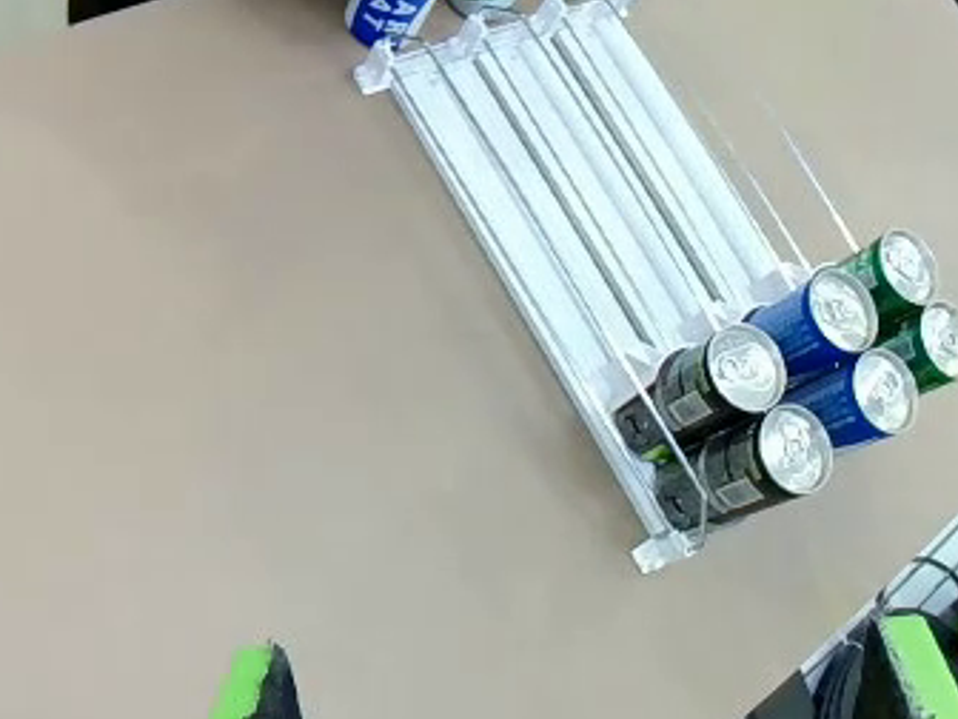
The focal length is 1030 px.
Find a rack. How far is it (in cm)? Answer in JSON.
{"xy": [628, 232], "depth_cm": 70.9}
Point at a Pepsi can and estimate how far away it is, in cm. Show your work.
Pixel: (862, 403)
Edge pixels: (839, 368), (874, 437)
Size in pixels = sqrt((874 - 839)^2 + (437 - 368)^2) = 77 px
True size: about 4.5 cm
Distance from the camera = focal length * true size / size in pixels = 1030 * 4.5 / 77 = 60.2 cm
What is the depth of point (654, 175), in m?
0.74
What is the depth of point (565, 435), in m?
0.65
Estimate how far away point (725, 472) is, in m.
0.57
